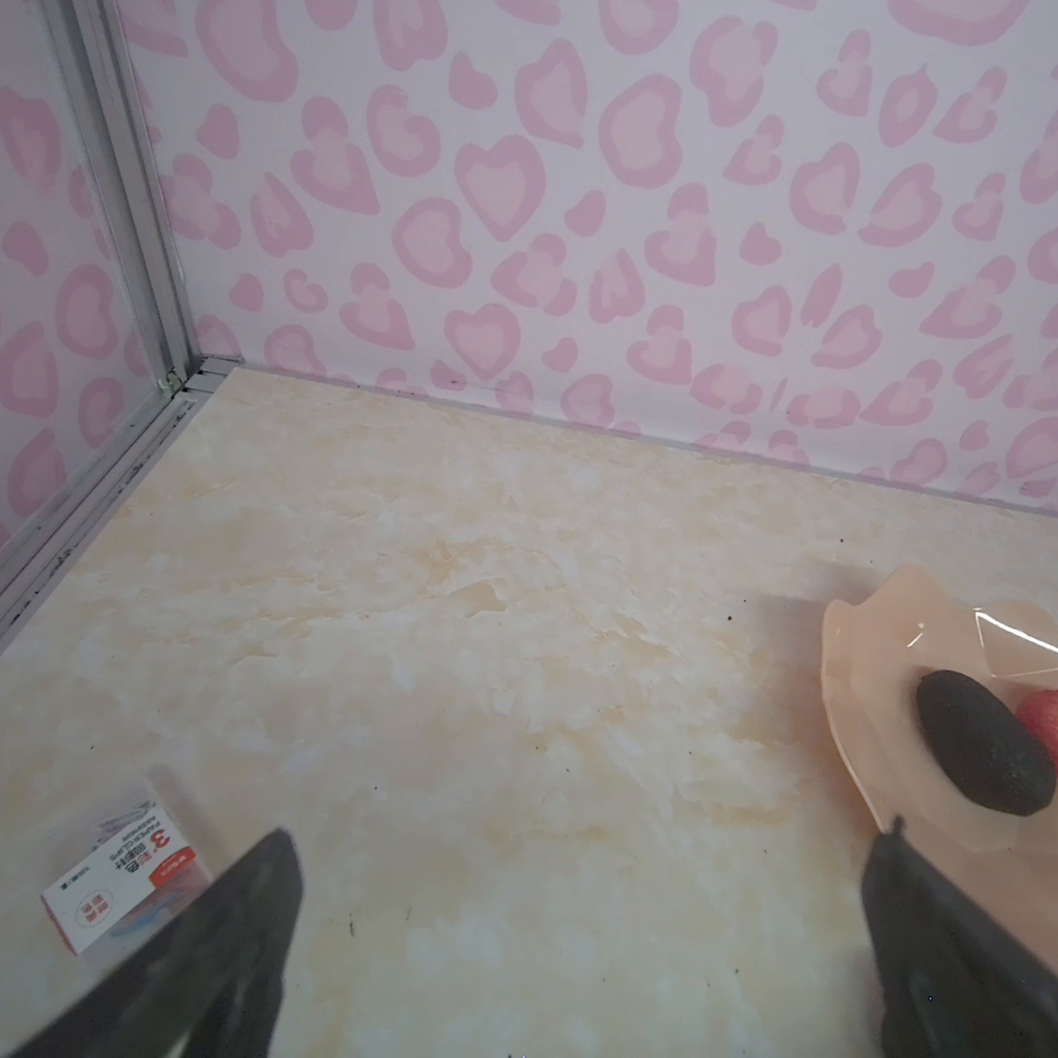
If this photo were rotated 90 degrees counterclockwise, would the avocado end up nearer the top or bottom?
top
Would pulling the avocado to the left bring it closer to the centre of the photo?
yes
